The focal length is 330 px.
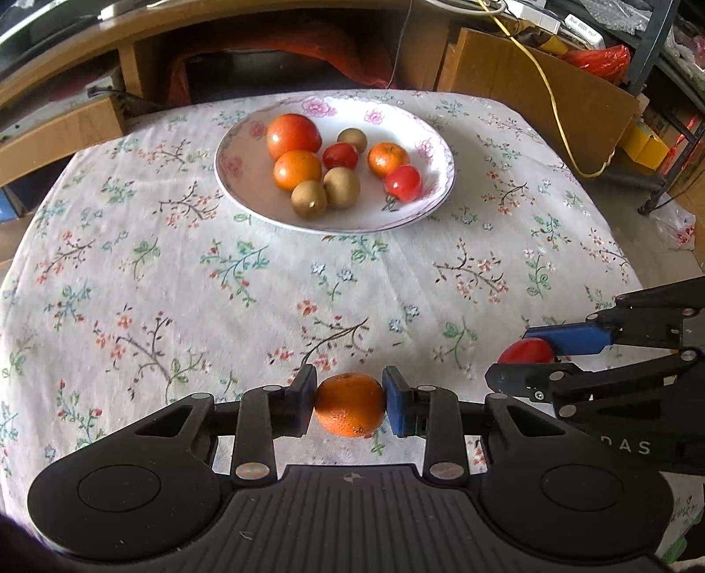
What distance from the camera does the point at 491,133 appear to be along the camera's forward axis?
1.054 ft

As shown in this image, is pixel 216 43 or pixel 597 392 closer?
pixel 597 392

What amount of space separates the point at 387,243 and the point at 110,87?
389mm

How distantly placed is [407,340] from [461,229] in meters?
0.10

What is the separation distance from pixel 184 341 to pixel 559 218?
0.32 meters

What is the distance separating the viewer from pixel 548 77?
0.34m

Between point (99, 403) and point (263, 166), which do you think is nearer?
point (99, 403)

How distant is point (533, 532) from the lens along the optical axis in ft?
0.12

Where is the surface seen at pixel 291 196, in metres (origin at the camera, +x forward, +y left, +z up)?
(0.228, 0.044, 0.073)

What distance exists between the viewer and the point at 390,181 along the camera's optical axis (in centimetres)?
22.3

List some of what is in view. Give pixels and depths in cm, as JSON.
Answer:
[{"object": "white flowered plate", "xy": [423, 207], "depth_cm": 21.2}, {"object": "counter", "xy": [176, 282], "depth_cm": 19.5}, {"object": "big tomato", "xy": [294, 135], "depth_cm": 22.1}]

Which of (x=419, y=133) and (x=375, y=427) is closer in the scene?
(x=375, y=427)

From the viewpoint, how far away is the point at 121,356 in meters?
0.16

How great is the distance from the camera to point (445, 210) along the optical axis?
0.25 meters

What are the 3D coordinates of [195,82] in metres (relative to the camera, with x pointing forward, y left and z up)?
(0.337, 0.210, 0.289)

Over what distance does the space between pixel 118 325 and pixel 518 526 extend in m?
0.22

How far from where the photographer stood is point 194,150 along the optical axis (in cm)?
27.1

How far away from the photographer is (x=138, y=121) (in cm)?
29.8
